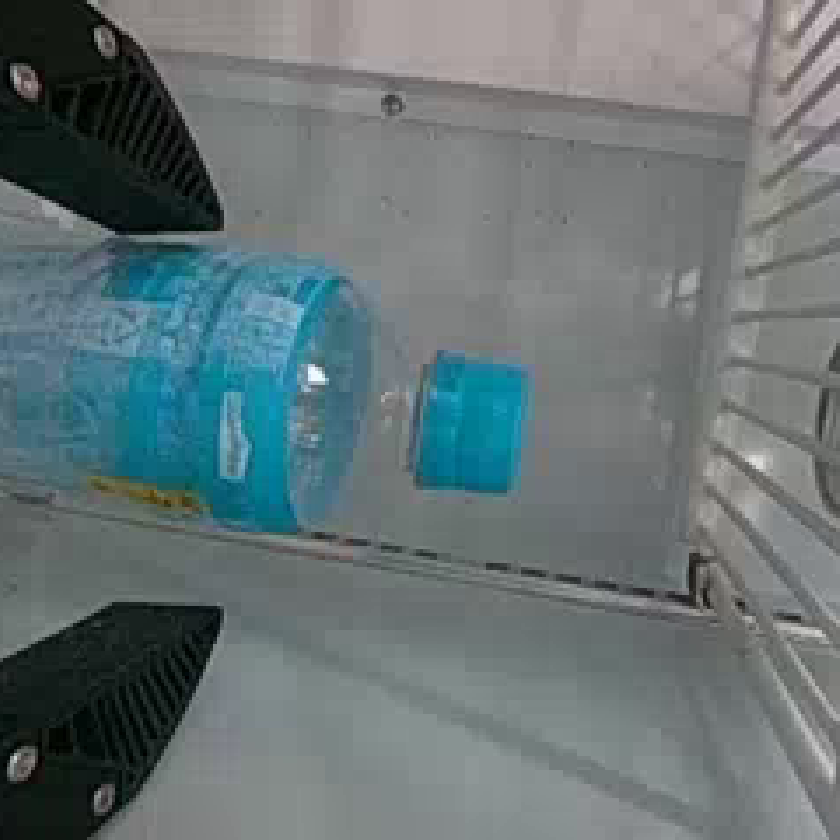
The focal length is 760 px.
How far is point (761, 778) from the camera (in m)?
0.179
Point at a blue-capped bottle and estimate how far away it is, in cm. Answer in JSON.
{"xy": [183, 376], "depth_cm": 14.7}
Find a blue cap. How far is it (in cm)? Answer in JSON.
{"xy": [477, 393], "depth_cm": 16.2}
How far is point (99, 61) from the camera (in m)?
0.131
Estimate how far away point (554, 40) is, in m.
0.297
